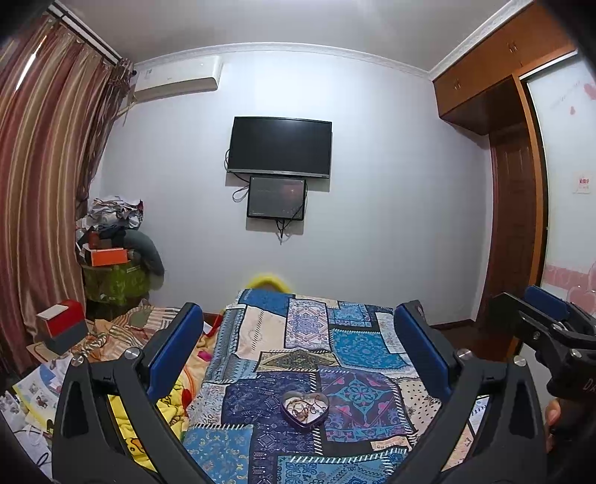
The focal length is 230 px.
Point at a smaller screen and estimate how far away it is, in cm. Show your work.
Location: (276, 196)
Opposite edges: (248, 196), (304, 200)
Apparent size = sqrt((304 - 248)**2 + (200 - 196)**2) = 56 px
Actual size ~ 39.3 cm
Depth = focal length * actual size / apparent size = 230 * 39.3 / 56 = 161.4 cm
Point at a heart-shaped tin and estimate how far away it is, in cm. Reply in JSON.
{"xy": [304, 406], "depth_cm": 38.0}
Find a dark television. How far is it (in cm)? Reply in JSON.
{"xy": [279, 146], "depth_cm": 153.5}
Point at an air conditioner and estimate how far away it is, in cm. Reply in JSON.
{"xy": [175, 80], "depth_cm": 136.1}
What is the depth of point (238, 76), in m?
1.53
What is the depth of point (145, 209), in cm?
157.8
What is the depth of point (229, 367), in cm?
53.1
